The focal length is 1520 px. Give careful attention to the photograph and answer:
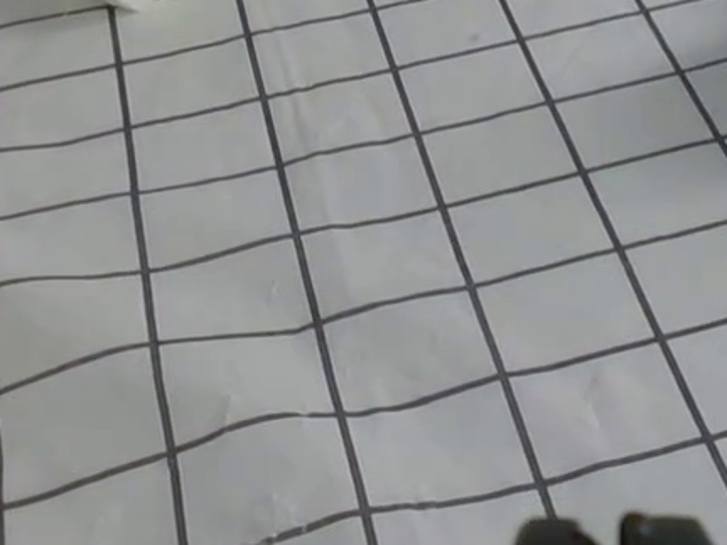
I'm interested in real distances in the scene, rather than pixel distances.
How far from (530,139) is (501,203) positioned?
0.030m

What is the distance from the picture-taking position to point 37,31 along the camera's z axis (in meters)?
0.570

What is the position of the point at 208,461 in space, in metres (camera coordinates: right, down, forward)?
(-0.040, 0.050, 0.416)

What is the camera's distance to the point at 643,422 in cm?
40.1

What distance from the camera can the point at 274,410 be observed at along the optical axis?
0.423m

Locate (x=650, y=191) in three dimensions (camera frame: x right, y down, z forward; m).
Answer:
(0.088, -0.025, 0.461)

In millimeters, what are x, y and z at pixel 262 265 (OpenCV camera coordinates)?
(-30, -2, 464)

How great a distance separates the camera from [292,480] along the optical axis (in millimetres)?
406

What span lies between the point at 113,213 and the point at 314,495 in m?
0.134

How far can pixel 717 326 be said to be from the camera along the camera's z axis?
0.420 metres

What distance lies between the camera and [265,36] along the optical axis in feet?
1.787

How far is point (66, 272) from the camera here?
47.5 centimetres

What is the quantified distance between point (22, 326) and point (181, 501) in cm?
8.6

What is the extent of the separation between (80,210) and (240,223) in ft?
0.175

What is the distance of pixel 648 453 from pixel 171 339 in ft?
0.465

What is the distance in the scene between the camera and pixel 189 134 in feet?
1.683

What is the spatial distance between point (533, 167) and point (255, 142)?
0.305ft

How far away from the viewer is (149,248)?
18.80 inches
